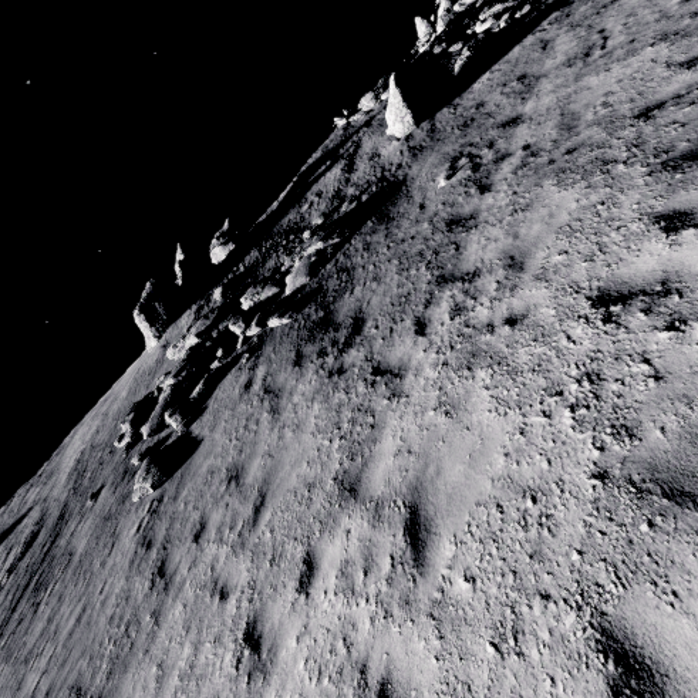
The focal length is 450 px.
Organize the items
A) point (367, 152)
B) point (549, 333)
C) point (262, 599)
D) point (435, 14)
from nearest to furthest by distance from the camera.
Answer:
point (549, 333) → point (262, 599) → point (367, 152) → point (435, 14)

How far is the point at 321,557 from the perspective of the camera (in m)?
5.83

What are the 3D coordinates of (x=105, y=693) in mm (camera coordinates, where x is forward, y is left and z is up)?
(7923, 3922, -5600)

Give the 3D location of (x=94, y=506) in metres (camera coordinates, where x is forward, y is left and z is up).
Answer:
(15.00, 7.85, -4.89)

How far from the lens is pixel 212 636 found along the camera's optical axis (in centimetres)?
659

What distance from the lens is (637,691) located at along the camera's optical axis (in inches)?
93.5

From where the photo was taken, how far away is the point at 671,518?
2760mm

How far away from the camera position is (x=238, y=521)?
326 inches

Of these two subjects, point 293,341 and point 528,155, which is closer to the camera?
point 528,155

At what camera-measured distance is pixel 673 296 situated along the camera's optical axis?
3839 millimetres

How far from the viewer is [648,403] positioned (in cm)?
340

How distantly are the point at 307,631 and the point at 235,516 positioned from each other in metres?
3.71

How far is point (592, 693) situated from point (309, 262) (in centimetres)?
1331

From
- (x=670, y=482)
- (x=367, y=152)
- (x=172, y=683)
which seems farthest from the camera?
(x=367, y=152)

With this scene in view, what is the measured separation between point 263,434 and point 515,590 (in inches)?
285

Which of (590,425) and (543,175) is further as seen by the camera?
(543,175)

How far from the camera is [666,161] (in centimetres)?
523

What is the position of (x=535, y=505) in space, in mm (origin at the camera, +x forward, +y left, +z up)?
(3660, -1539, -1280)

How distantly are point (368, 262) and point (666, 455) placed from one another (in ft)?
32.3

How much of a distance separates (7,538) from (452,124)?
23.8 m

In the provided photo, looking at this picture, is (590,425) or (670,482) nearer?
(670,482)

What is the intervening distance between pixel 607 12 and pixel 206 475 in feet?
51.4

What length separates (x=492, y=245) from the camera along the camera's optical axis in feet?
25.1
